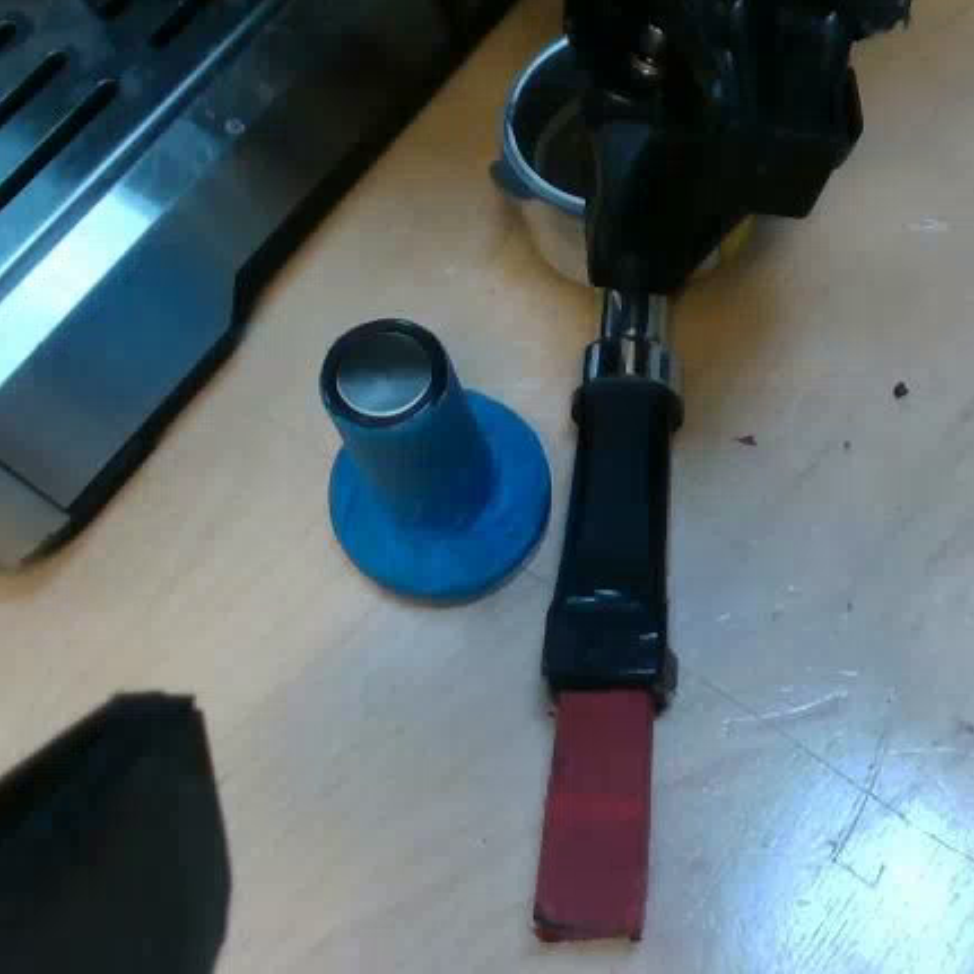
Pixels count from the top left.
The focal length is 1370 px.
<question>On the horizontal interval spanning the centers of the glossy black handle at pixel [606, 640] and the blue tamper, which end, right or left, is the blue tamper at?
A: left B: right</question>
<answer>A</answer>
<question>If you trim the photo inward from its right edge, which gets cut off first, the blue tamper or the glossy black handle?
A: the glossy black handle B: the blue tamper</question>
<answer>A</answer>
